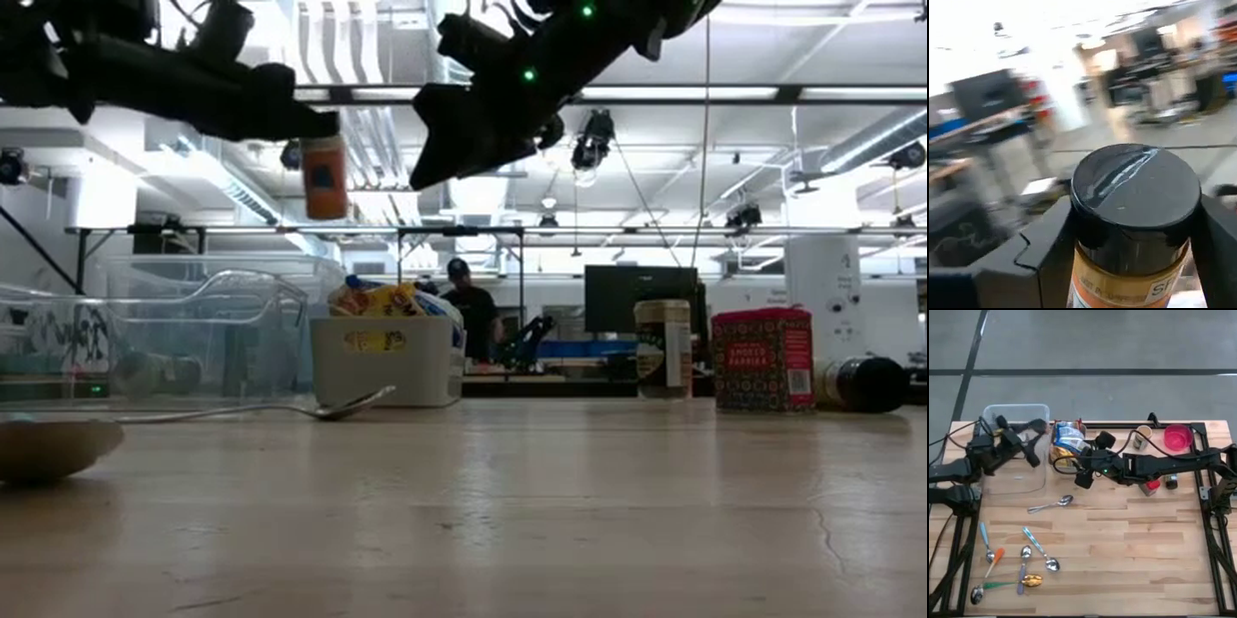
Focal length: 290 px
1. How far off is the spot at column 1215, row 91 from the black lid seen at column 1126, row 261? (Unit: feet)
~14.7 ft.
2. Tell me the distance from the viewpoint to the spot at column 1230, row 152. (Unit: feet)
~8.9 ft.
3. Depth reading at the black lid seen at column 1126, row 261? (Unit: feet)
~0.3 ft.
